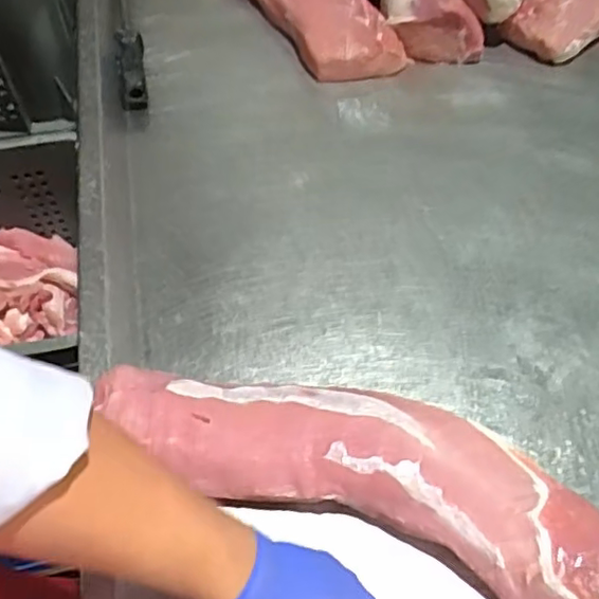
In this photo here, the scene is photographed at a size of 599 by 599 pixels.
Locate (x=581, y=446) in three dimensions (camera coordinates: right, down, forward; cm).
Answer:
(25.2, 13.1, 56.3)

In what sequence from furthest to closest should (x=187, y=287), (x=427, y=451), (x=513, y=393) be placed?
(x=187, y=287) > (x=513, y=393) > (x=427, y=451)

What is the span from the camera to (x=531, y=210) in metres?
0.753

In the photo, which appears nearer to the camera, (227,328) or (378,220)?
(227,328)

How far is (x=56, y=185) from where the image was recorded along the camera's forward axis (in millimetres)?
964

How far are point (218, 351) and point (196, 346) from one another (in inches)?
0.86

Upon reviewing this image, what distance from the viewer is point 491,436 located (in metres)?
0.544

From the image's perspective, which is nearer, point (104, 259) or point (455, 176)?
point (104, 259)

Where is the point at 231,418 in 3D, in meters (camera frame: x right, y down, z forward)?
(-0.055, 0.097, 0.527)

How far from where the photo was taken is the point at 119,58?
85.0cm

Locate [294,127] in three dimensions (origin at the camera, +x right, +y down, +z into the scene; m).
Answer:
(-0.006, -0.229, 0.872)

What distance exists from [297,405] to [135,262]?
257 millimetres

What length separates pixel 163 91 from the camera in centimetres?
87.6

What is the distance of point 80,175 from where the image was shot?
724 millimetres

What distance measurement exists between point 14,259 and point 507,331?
734 mm

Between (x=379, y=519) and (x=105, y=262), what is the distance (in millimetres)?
365

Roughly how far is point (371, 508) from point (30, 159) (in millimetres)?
701

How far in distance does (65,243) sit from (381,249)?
22.25 inches

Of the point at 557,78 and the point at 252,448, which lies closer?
the point at 252,448

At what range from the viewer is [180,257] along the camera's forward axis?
68.9 cm

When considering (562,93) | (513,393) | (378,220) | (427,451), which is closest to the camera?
(427,451)

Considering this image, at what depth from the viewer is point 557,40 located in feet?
3.024

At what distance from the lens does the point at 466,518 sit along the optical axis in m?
0.479
